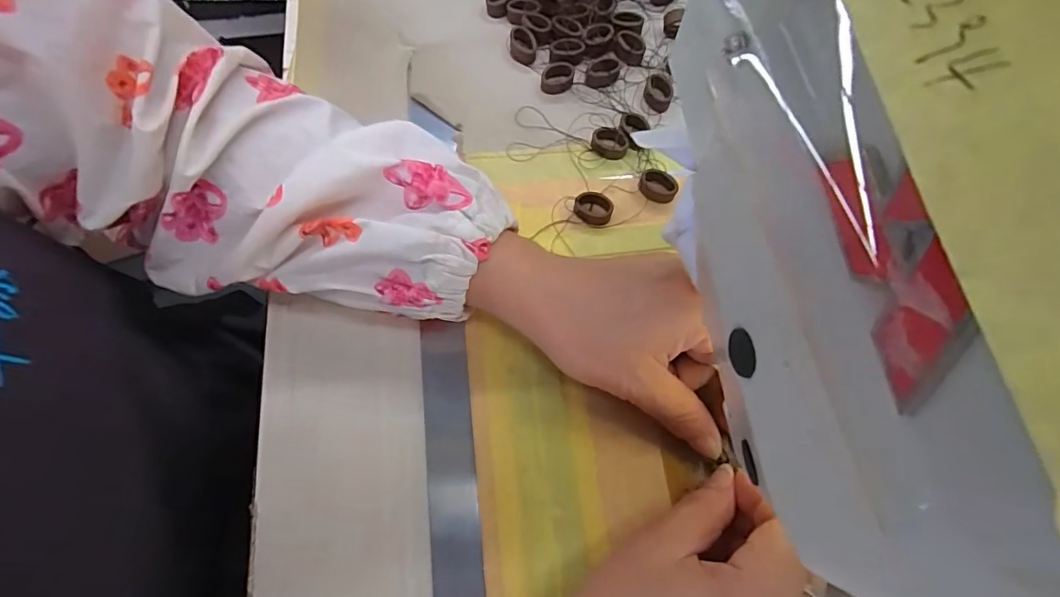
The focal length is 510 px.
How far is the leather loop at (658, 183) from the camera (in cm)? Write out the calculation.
Opposite edges: (638, 186), (678, 186)
Real size ≈ 2.2 cm
Size in the image = 678 − 638 = 40 px
Distance = focal length × real size / size in the image = 510 × 2.2 / 40 = 28.1 cm
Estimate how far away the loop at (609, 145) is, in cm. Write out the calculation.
Opposite edges: (590, 143), (629, 143)
Real size ≈ 2.2 cm
Size in the image = 629 − 590 = 39 px
Distance = focal length × real size / size in the image = 510 × 2.2 / 39 = 28.8 cm
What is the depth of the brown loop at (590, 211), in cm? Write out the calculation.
Opposite edges: (573, 209), (613, 209)
Real size ≈ 2.2 cm
Size in the image = 613 − 573 = 40 px
Distance = focal length × real size / size in the image = 510 × 2.2 / 40 = 28.1 cm
